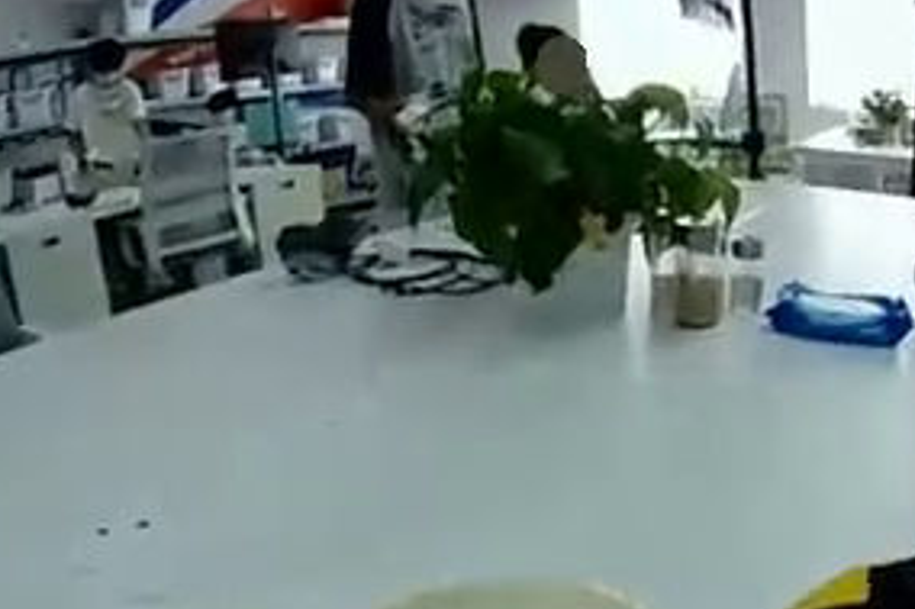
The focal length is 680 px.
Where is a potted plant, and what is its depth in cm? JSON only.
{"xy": [552, 178], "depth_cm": 69.0}
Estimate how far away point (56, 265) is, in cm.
236.0
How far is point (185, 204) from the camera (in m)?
2.790
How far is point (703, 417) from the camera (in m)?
0.566
